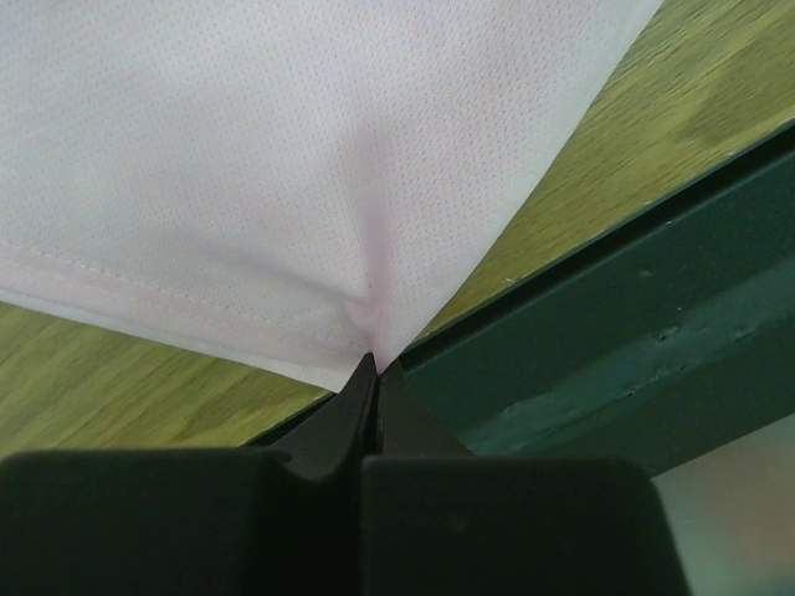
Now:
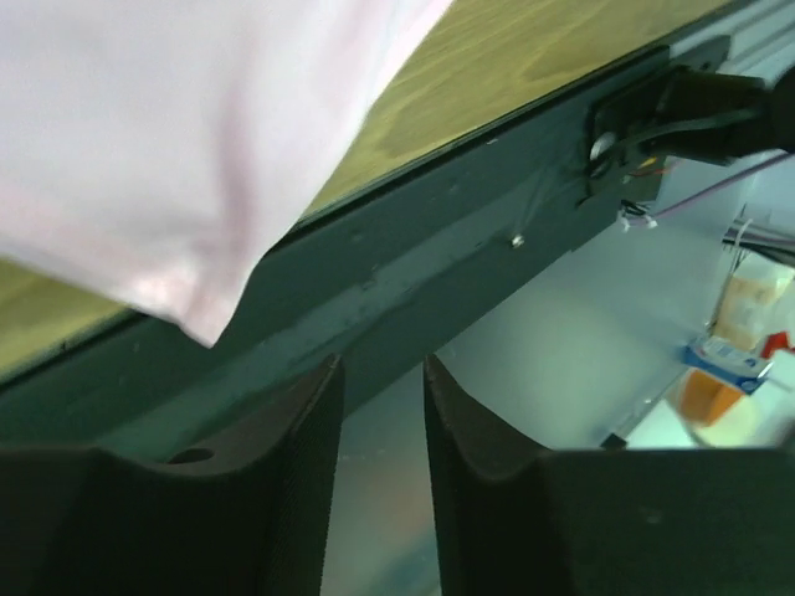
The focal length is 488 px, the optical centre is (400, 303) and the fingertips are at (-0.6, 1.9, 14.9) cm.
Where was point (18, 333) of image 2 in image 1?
[245, 413]
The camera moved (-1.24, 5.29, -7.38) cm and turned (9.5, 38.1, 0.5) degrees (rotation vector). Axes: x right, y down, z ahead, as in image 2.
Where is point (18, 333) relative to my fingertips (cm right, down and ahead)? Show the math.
In image 1: (245, 413)
Lens distortion: small
With the camera's turn undone = (245, 413) rotated by (-9.5, -38.1, -0.5) degrees = (-361, 629)
Parallax in x = -361 - 18 = -379 px
Pixels from centre = -361 - 400 = -761 px
Depth = (focal length × move right - pixels from centre × move ahead) / parallax = (488 × (-1.24) - (-761) × (-7.38)) / (-379) = (-605.12 - 5616.18) / (-379) = -6221.3 / (-379) = 16.4 cm
Right of the camera ≈ -13.1 cm
Down from the camera ≈ 1.0 cm
From the fingertips = (right, down, depth) - fingertips = (-13.1, 1.0, 16.4) - (-0.6, 1.9, 14.9) = (-12.5, -0.9, 1.5) cm
Is that point where the fingertips would close? no
